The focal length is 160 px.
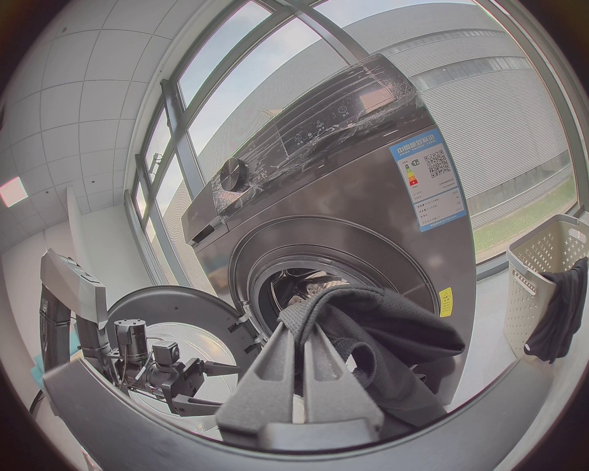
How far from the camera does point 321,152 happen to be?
0.190 meters

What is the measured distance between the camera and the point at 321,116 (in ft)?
0.580

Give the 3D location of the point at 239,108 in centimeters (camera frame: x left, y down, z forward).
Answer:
(43.0, -97.3, 98.7)

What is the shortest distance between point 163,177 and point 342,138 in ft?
8.297

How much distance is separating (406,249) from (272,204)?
0.678ft

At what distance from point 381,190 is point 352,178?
0.040 meters

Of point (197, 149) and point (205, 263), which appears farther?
point (197, 149)

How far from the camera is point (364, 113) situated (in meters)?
0.150

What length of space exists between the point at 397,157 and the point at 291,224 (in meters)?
0.176

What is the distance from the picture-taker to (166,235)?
6.969 feet

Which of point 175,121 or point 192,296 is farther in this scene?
point 175,121

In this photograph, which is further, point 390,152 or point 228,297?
point 228,297

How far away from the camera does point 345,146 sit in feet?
0.579

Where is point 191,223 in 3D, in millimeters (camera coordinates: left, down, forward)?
(278, -32, 381)

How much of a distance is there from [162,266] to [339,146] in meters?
3.436

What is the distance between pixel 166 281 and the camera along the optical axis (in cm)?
257.3

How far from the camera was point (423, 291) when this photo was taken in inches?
7.44

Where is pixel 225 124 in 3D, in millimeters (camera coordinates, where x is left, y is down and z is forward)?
(569, -905, 1083)

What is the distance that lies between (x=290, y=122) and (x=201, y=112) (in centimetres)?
166.4

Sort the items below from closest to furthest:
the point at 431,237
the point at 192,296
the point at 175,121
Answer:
the point at 431,237 < the point at 192,296 < the point at 175,121

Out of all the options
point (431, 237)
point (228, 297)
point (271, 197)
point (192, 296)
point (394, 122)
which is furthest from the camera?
point (228, 297)

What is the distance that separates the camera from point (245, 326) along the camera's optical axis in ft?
1.236

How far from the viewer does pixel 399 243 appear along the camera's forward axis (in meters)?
0.187
